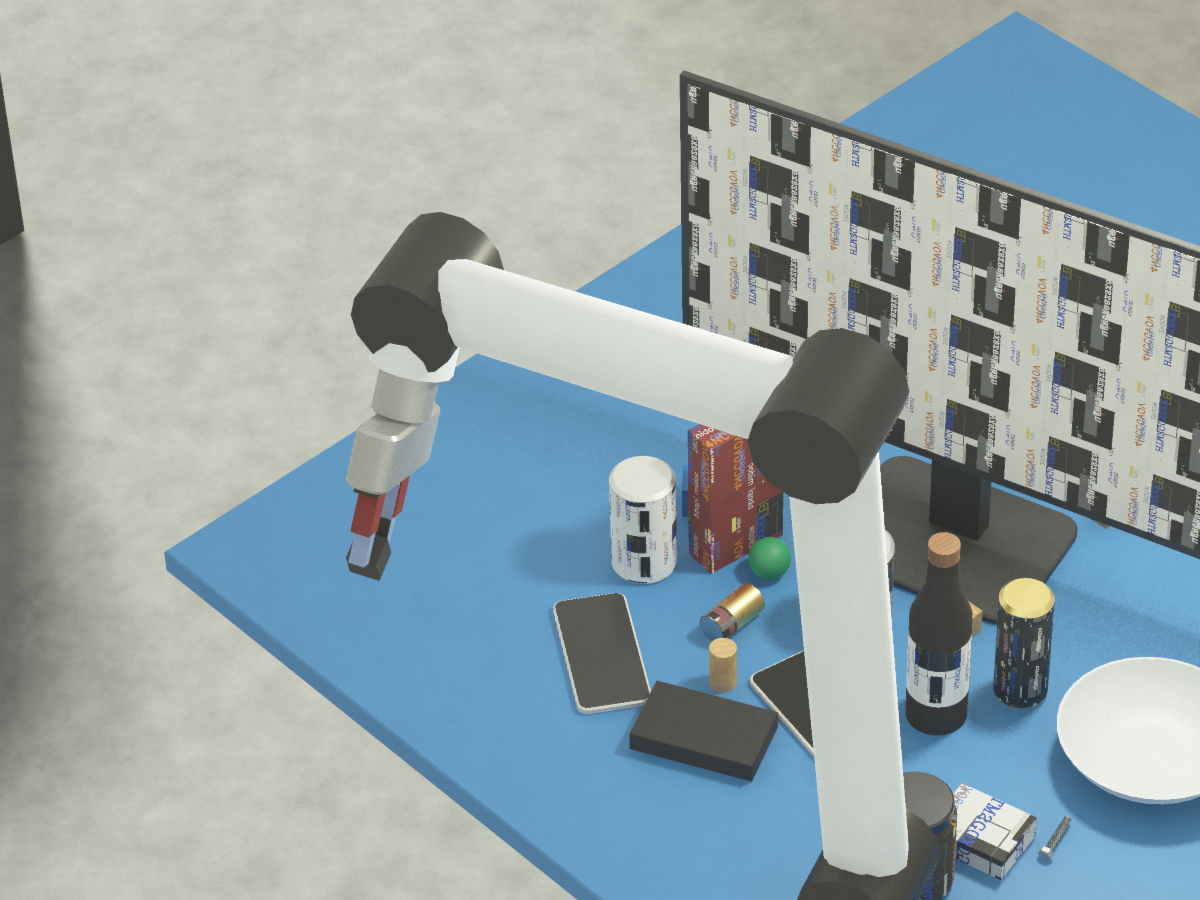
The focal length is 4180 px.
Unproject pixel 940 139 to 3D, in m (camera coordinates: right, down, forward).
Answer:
(0.382, -0.348, 4.691)

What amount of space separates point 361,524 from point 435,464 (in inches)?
25.17

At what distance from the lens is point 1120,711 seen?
158.94 inches

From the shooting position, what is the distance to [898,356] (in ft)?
13.415

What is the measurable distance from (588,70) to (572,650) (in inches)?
80.16

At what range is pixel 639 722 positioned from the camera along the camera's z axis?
4024 mm

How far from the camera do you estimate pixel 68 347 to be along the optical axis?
5602 millimetres

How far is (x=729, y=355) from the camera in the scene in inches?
134.56

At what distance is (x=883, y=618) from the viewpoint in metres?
3.504

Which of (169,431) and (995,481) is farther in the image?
(169,431)

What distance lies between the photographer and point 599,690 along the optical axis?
13.370 ft

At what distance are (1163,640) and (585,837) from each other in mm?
620

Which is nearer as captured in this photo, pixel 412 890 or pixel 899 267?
pixel 899 267

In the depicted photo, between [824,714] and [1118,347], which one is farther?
[1118,347]

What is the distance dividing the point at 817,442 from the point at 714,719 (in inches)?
29.41

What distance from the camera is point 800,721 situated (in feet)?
13.253

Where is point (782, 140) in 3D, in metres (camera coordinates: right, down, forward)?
(0.174, -0.295, 3.987)
